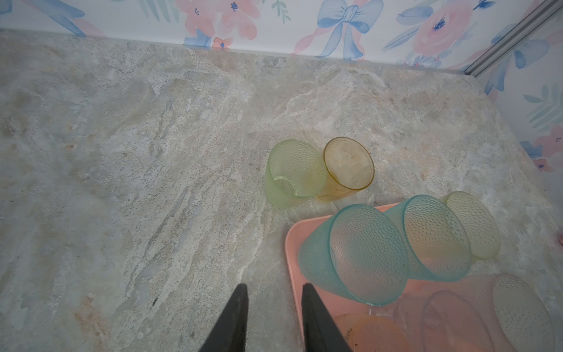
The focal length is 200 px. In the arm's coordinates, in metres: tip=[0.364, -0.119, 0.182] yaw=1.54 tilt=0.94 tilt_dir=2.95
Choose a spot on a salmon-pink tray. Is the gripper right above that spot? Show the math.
Salmon-pink tray: at (339, 306)
Going straight down, the gripper lands at: (245, 288)
Error right in the picture: about 0.123 m
Error up in the picture: about -0.021 m
Picture right, in the arm's axes = (cos(yaw), sin(yaw)) = (cos(1.54), sin(1.54)) = (0.031, 1.000)
Picture up, in the arm's axes = (-sin(yaw), cos(yaw)) = (-1.000, 0.031)
Move = error right * picture right + error up * picture up = 0.123 * (0.031, 1.000) + (-0.021) * (-1.000, 0.031) = (0.025, 0.122) m
New position = tip + move = (0.364, -0.119) + (0.025, 0.122) = (0.389, 0.003) m
Distance to move = sqrt(0.025^2 + 0.122^2) = 0.125 m
Lined up (within 0.02 m)? 0.125 >= 0.02, so no
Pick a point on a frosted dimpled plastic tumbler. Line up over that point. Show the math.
Frosted dimpled plastic tumbler: at (352, 253)
Going straight down, the gripper lands at: (245, 288)
Error right in the picture: about 0.081 m
Error up in the picture: about 0.026 m
Picture right, in the arm's axes = (cos(yaw), sin(yaw)) = (cos(1.54), sin(1.54)) = (0.031, 1.000)
Picture up, in the arm's axes = (-sin(yaw), cos(yaw)) = (-1.000, 0.031)
Move = error right * picture right + error up * picture up = 0.081 * (0.031, 1.000) + 0.026 * (-1.000, 0.031) = (-0.023, 0.082) m
New position = tip + move = (0.364, -0.119) + (-0.023, 0.082) = (0.341, -0.037) m
Distance to move = sqrt((-0.023)^2 + 0.082^2) = 0.085 m
Lined up before moving (within 0.02 m)? 0.085 >= 0.02, so no
